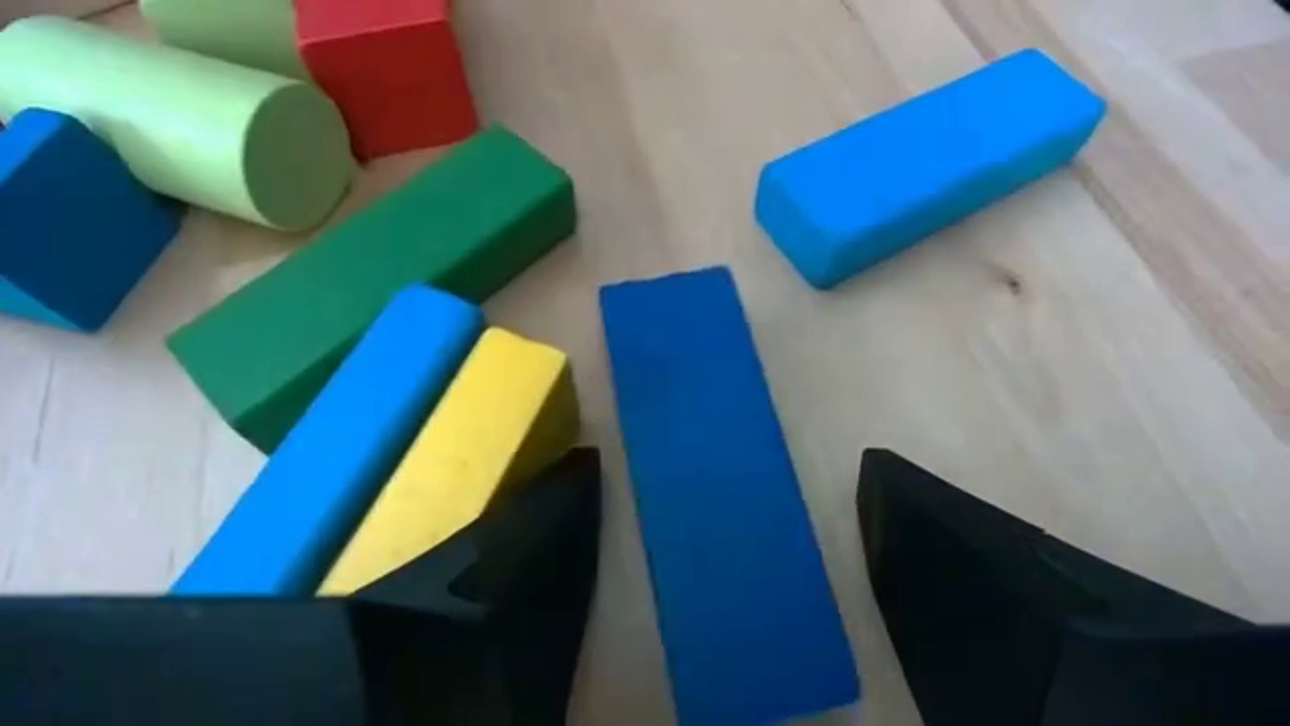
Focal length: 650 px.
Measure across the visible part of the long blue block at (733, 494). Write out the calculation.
True size ~ 2.4 cm
Opposite edges: (637, 514), (797, 482)
Apparent size = sqrt((797 - 637)**2 + (514 - 482)**2) = 163 px
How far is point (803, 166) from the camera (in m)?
0.12
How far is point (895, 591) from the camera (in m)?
0.09
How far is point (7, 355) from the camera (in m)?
0.12
